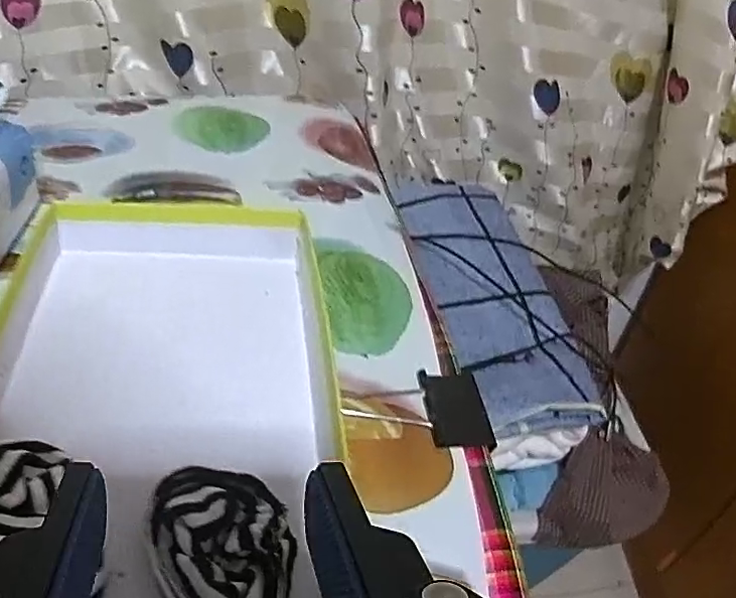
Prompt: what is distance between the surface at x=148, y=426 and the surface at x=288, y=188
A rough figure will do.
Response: 239 mm

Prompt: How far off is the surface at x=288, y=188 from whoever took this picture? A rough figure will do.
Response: 448 mm

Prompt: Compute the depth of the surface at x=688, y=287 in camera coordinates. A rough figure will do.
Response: 915 mm

